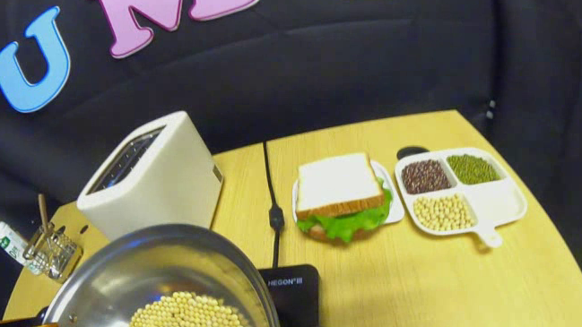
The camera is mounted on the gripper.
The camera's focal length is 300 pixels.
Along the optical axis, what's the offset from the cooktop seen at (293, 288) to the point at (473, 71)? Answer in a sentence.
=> In this image, the point at (473, 71) is behind the cooktop seen at (293, 288) by roughly 40.4 cm.
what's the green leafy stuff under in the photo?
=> a slice of white bread
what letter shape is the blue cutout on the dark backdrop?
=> a letter u
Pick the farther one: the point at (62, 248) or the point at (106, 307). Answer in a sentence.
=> For the point at (62, 248) versus the point at (106, 307), the deeper object is the point at (62, 248).
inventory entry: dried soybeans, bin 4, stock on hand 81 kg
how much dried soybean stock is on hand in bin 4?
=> there's 81 kg of dried soybeans on hand in bin 4.
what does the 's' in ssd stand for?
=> solid, as in solid-state drive
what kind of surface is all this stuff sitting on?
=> it's all on a light wood-look table.
